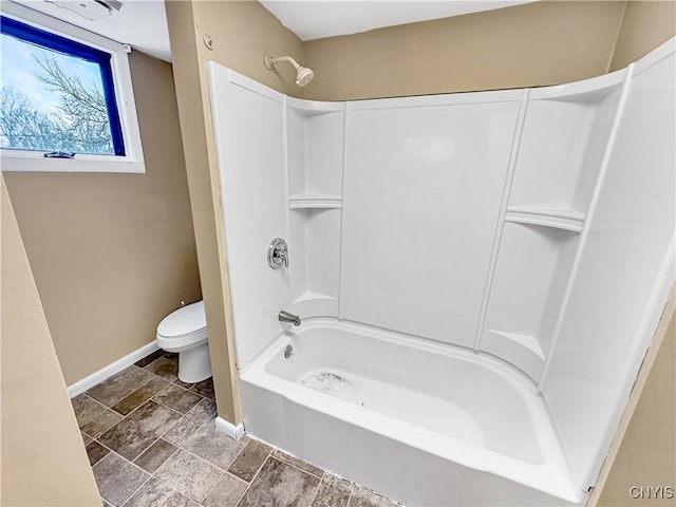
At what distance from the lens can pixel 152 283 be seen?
2.09 m

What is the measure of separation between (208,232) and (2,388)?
889 millimetres

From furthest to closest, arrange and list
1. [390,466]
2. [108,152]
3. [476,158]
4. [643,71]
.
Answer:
[108,152] > [476,158] > [390,466] > [643,71]

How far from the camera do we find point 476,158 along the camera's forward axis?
4.83 feet

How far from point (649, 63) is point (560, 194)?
22.4 inches

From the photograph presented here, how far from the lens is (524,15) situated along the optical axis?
1.31m

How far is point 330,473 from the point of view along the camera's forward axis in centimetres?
135

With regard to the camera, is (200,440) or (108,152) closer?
(200,440)

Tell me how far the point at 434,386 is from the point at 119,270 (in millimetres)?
2231

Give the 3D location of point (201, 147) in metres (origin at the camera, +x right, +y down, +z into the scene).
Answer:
(-0.57, -0.44, 1.15)

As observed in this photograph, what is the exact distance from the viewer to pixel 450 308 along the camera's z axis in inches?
67.2

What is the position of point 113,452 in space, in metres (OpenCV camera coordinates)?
(-1.15, 1.02, 1.42)

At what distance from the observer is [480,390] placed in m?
1.64

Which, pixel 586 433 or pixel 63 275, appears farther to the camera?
pixel 63 275

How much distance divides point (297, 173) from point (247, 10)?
798 millimetres

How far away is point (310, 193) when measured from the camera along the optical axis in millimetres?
1874

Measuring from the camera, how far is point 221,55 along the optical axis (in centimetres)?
114

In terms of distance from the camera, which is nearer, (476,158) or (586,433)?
(586,433)

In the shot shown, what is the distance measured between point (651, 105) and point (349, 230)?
1368 millimetres

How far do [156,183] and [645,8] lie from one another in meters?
2.69

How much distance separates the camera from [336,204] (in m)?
1.82

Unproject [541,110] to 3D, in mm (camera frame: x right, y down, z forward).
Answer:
(962, -677, 1313)

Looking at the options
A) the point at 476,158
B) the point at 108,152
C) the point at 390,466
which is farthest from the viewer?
the point at 108,152
